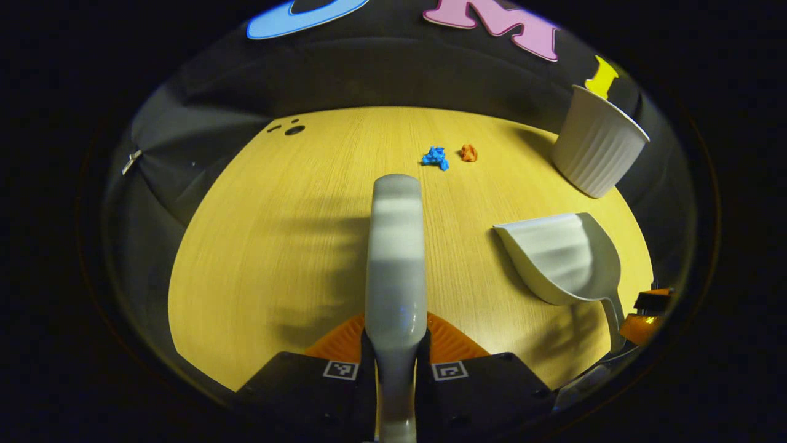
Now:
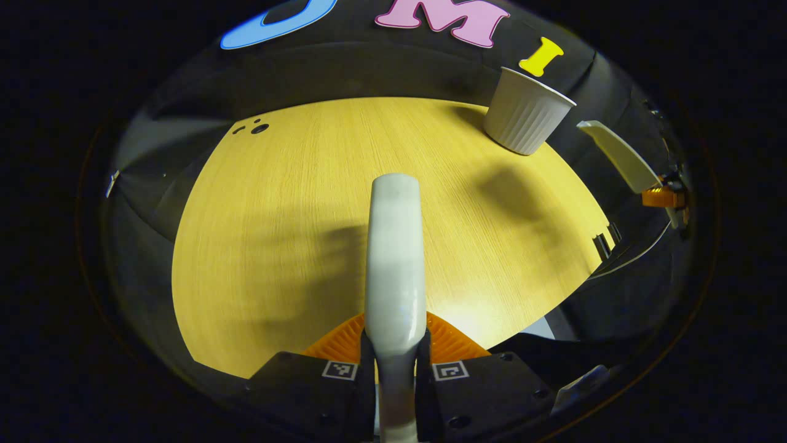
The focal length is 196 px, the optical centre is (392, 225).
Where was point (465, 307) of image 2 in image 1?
hidden
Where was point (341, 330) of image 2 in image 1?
on the gripper
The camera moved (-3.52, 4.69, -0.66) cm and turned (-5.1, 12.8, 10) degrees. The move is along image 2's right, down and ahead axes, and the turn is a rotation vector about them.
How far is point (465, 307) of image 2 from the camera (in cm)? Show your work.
In image 1: hidden, so can't triangulate
Estimated depth ≈ 22.1 cm
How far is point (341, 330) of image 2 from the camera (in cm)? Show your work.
In image 1: it moves with the camera, so can't triangulate
Estimated depth ≈ 10.3 cm
